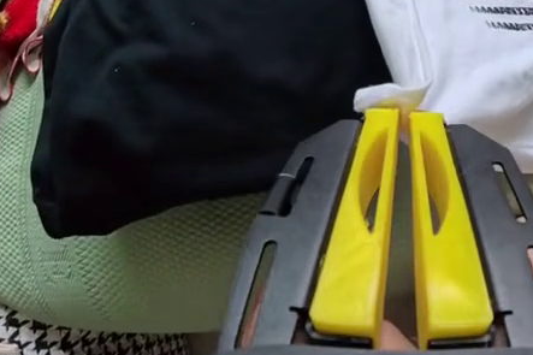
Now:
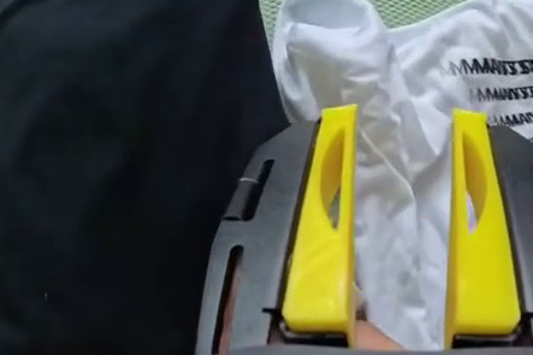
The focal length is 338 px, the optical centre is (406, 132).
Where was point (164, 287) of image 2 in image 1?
[282, 36]
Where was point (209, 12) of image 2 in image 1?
out of view
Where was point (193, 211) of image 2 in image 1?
out of view
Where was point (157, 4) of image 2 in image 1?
out of view
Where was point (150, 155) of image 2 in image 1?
out of view
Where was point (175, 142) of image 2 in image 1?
out of view
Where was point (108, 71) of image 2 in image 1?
out of view
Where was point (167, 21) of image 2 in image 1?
out of view
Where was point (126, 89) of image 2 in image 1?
out of view
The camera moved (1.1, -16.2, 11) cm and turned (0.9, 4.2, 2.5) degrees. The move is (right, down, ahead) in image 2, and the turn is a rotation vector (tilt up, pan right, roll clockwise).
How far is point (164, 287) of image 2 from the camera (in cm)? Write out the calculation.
Match in image 1: (282, 36)
Lens distortion: too large to triangulate
Depth ~ 15.4 cm
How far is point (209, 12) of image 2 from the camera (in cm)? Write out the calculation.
Match in image 1: out of view, so can't triangulate
Depth ~ 20.1 cm
